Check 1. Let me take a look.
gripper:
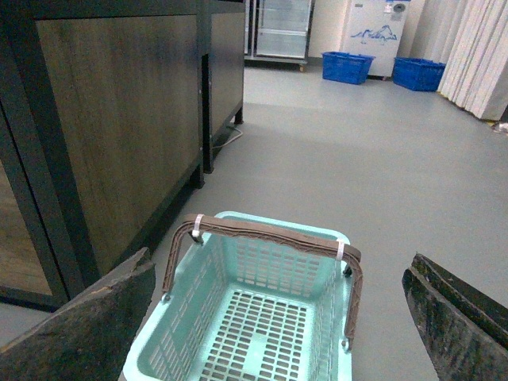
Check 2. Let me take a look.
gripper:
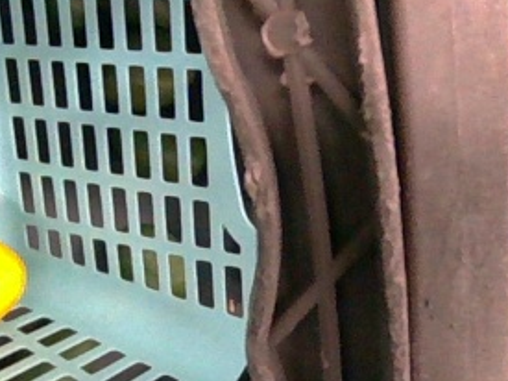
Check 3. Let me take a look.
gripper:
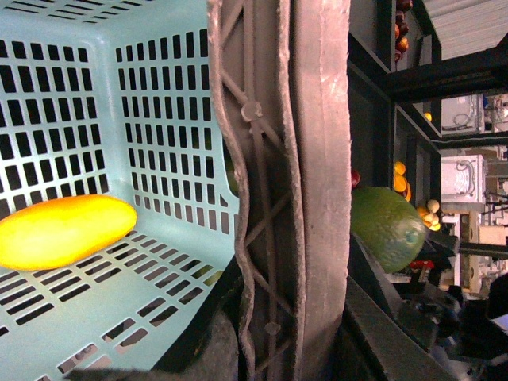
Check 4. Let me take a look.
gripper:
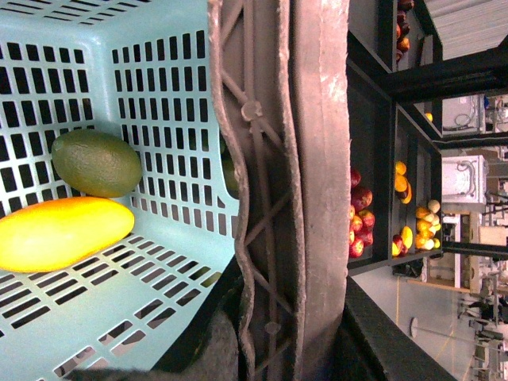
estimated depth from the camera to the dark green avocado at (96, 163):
10.7 inches
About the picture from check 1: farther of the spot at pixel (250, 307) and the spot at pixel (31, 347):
the spot at pixel (250, 307)
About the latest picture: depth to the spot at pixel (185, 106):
11.1 inches
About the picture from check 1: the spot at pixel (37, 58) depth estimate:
15.4 inches
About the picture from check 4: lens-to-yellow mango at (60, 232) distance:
9.9 inches
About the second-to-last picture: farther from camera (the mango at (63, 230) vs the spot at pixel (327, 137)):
the mango at (63, 230)
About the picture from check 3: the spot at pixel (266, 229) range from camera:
2.8 inches
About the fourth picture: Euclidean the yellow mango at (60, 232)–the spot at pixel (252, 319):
9.5 inches
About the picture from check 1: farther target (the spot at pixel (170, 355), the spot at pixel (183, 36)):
the spot at pixel (183, 36)
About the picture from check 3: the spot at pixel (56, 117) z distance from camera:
11.5 inches
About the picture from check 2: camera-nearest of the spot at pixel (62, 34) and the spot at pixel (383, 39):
the spot at pixel (383, 39)
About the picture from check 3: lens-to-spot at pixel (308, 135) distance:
2.8 inches
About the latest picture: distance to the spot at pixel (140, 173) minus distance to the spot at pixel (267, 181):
9.6 inches
